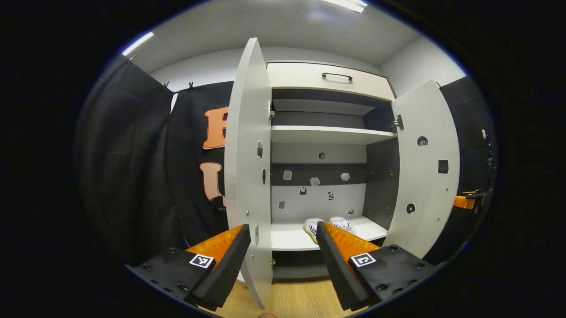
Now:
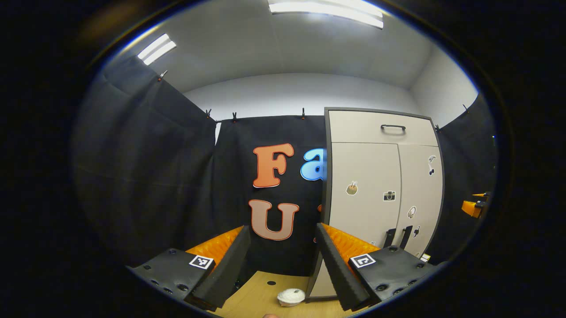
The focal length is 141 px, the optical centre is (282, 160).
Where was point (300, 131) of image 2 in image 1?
hidden
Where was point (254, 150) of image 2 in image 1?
[206, 113]
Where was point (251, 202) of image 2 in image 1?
[202, 165]
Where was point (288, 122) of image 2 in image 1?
hidden
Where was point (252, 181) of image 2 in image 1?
[202, 143]
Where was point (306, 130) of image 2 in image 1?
hidden
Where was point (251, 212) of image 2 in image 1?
[203, 176]
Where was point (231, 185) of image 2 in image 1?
[184, 151]
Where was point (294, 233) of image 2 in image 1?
hidden
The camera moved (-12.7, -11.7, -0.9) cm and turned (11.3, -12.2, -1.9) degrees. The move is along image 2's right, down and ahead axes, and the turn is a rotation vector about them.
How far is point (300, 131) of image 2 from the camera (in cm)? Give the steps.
Same point in image 1: hidden, so can't triangulate
Depth by eye ≈ 96.2 cm
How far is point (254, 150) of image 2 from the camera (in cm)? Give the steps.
Same point in image 1: (206, 113)
Lens distortion: too large to triangulate
Depth by eye ≈ 94.6 cm
